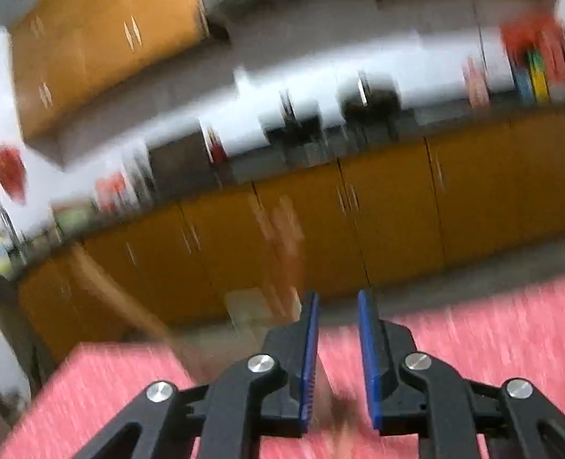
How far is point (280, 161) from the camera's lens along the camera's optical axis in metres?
1.457

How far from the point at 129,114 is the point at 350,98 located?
1.501 meters

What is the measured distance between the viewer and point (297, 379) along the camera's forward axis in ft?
0.253

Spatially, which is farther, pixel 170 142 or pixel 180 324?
pixel 170 142

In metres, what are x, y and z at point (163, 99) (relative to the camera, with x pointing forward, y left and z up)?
(1.945, 0.797, 0.818)

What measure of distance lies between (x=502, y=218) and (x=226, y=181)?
1288mm

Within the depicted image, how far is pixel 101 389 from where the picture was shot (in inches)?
18.82

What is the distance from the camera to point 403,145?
1.267 meters

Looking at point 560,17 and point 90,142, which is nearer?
point 560,17

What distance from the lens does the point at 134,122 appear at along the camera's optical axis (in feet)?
6.658

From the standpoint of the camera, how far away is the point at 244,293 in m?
1.630

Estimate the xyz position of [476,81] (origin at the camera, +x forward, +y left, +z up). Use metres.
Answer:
(1.491, -1.057, 0.834)

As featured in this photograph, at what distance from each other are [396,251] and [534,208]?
0.727 meters

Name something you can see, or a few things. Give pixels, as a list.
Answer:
- long handle [117, 299]

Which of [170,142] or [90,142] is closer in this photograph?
[170,142]

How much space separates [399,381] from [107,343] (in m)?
2.081

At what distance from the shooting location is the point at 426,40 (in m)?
1.552

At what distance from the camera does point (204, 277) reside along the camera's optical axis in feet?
5.365
